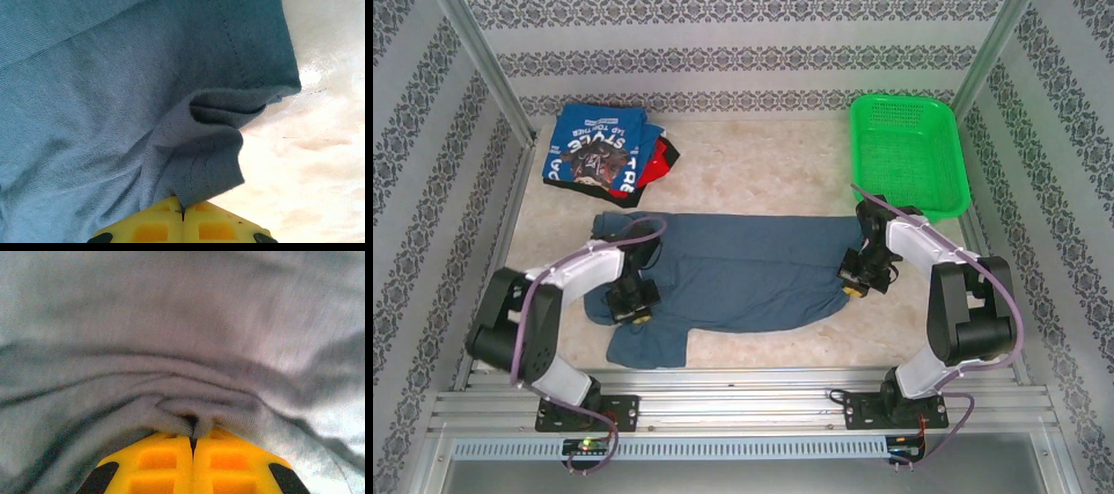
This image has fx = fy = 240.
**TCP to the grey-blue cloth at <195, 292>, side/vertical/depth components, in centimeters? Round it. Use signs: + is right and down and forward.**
[0, -6, 0]

